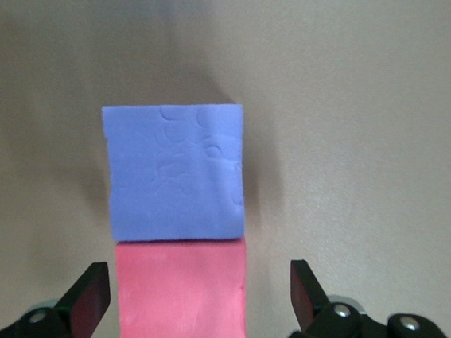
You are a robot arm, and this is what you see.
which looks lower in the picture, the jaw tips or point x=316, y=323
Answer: Point x=316, y=323
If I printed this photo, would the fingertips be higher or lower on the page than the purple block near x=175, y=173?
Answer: Lower
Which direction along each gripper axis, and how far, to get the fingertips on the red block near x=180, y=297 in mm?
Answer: Left: 8mm / down: 2mm / back: 27mm
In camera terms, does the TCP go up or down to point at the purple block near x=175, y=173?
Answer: Up
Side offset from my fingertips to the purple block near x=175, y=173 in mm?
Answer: Left: 9mm
